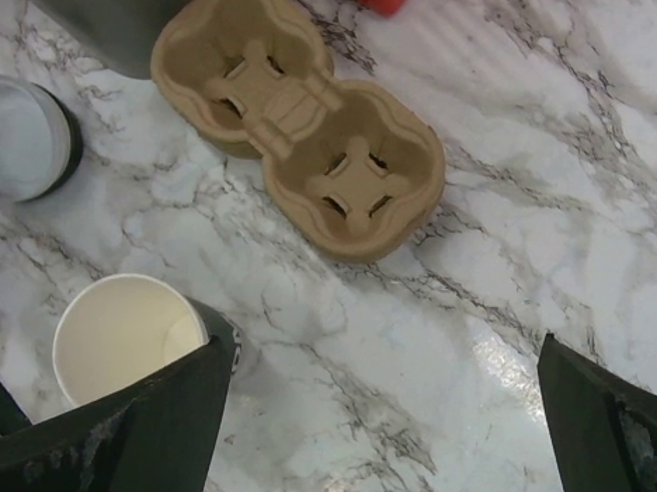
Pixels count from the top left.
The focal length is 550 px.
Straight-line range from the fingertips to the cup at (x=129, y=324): 288 mm.
